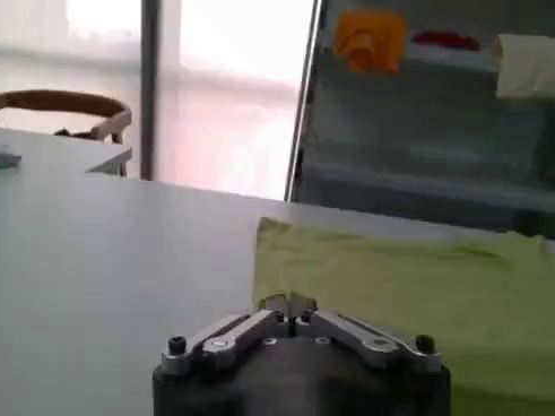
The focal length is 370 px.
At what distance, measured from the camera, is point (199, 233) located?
0.449 m

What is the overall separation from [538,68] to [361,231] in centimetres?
84.4

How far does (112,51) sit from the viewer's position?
1621 mm

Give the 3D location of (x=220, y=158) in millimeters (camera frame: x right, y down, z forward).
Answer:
(-263, -226, 1718)

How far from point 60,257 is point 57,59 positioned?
5.490 feet

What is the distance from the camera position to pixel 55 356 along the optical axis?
0.803 ft

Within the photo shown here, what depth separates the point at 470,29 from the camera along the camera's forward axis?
1.325m

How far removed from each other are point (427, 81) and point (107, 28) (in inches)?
52.51

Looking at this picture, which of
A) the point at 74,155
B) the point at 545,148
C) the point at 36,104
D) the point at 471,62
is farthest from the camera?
the point at 36,104

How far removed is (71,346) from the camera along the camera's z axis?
0.255 meters

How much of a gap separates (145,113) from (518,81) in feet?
4.614

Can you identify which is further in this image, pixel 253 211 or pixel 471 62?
pixel 471 62

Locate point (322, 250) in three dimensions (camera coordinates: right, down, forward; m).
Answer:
(0.054, 0.051, 0.451)

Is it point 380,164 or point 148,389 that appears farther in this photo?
point 380,164

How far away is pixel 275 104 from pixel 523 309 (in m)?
1.365

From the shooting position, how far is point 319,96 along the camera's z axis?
139.3 cm

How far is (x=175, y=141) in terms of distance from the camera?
171.6 cm

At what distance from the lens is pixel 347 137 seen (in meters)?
1.441

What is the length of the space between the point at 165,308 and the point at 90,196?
0.276 m

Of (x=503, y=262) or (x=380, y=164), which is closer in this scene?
(x=503, y=262)

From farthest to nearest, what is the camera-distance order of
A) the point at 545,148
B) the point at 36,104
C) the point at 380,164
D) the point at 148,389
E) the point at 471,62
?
1. the point at 36,104
2. the point at 545,148
3. the point at 380,164
4. the point at 471,62
5. the point at 148,389

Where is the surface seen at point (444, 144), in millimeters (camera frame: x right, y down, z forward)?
(632, -242, 1432)

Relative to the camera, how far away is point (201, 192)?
1.907 ft
